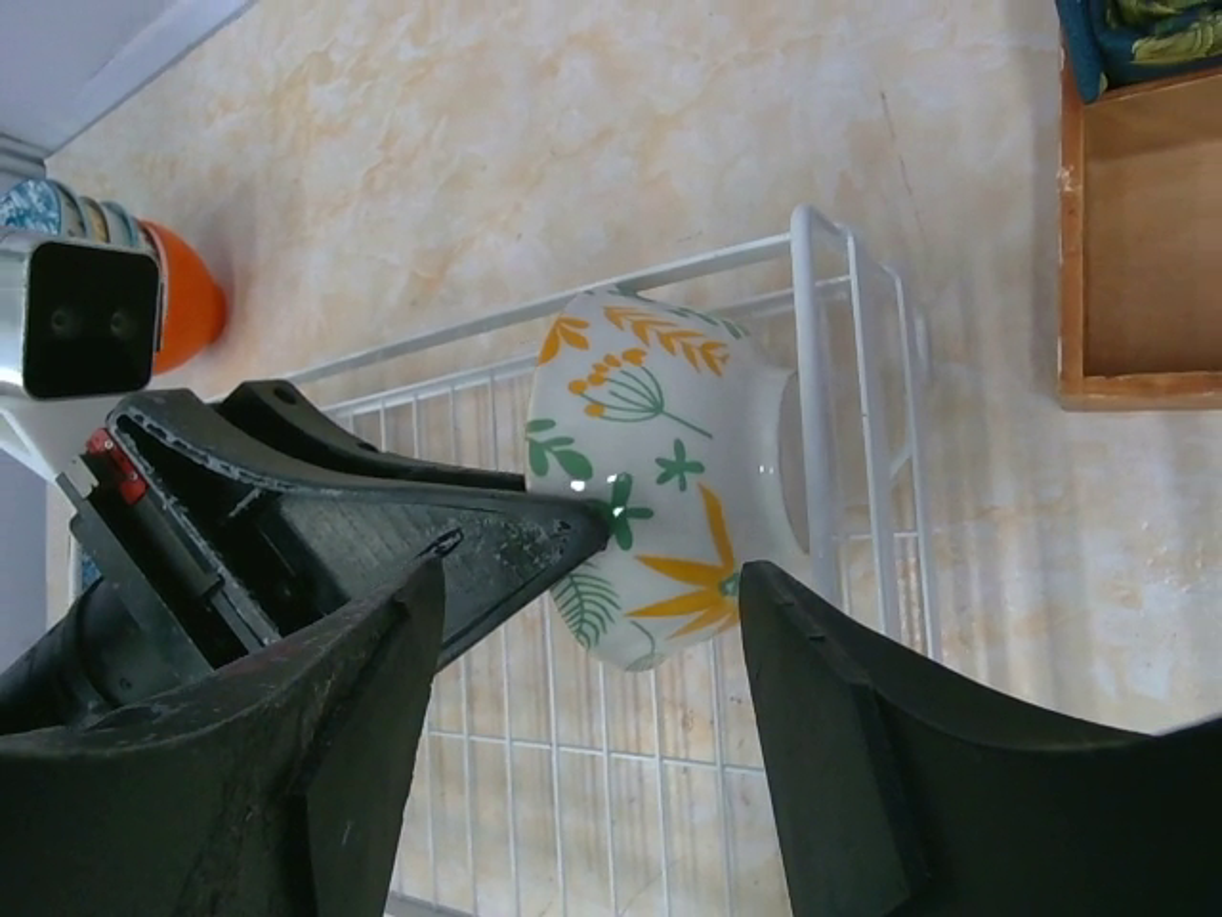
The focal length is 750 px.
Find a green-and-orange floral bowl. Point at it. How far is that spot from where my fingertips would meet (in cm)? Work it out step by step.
Where the fingertips would meet: pixel (591, 566), depth ~ 14.9 cm
Green-and-orange floral bowl: pixel (663, 419), depth ~ 18.0 cm
Forward = object depth - fingertip depth = 18.0 - 14.9 = 3.1 cm
Right of the fingertips ~ 1.6 cm
Down from the fingertips ~ -3.1 cm
Total distance = sqrt(forward**2 + right**2 + down**2) = sqrt(3.1**2 + 1.6**2 + (-3.1)**2) = 4.7 cm
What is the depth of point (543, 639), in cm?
38.7
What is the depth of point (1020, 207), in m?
0.270
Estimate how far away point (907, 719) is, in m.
0.072
